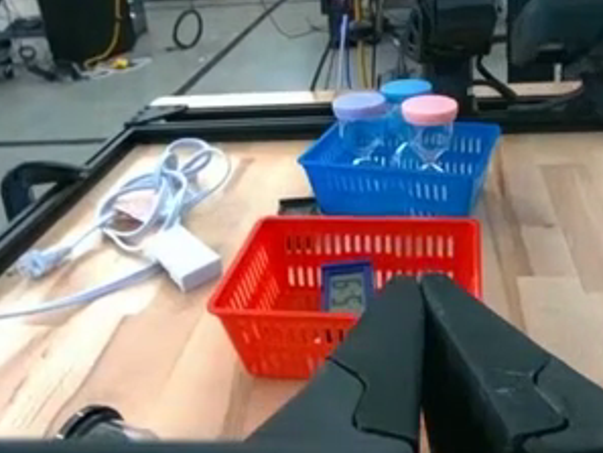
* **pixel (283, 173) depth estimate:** 66.8 centimetres
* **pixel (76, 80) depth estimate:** 425.1 centimetres
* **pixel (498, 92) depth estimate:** 73.5 centimetres
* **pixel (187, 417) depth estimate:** 38.7 centimetres
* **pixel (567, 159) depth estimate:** 62.4 centimetres
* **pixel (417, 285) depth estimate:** 9.9 centimetres
